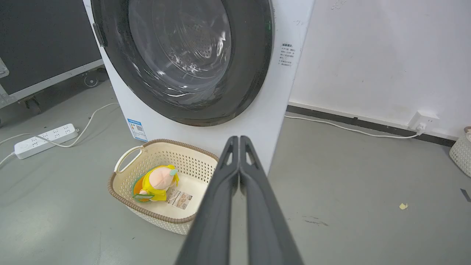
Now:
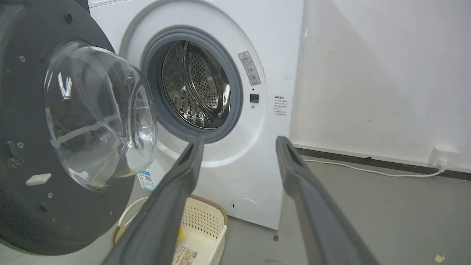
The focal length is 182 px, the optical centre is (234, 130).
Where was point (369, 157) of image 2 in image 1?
[355, 118]
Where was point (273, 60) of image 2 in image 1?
[286, 0]
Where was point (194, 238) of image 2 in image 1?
[188, 183]
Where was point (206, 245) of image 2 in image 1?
[199, 189]
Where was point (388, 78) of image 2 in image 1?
[390, 38]
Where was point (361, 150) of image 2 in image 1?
[350, 111]
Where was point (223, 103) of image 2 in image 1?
[217, 54]
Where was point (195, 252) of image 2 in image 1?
[190, 195]
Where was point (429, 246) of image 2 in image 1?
[397, 196]
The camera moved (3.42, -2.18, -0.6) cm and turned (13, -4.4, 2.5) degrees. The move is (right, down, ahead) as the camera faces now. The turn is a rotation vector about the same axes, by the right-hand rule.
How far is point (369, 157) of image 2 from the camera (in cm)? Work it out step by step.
Match in image 1: (355, 118)
Lens distortion: small
Corrected for the turn = (355, 118) rotated by (-13, 4.4, -2.5) degrees = (378, 154)
Disparity in x = 378 - 369 = 9 px, too small to triangulate
Depth ~ 92.1 cm
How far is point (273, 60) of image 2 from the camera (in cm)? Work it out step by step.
Match in image 1: (286, 0)
Lens distortion: small
Corrected for the turn = (286, 0) rotated by (-13, 4.4, -2.5) degrees = (290, 50)
Disparity in x = 290 - 273 = 17 px
Pixels from centre = 290 - 234 = 56 px
Depth = (focal length * move right - pixels from centre * move ahead) / disparity = (182 * 3.42 - 56 * (-0.6)) / 17 = (622.44 - (-33.6)) / 17 = 656.04 / 17 = 38.6 cm
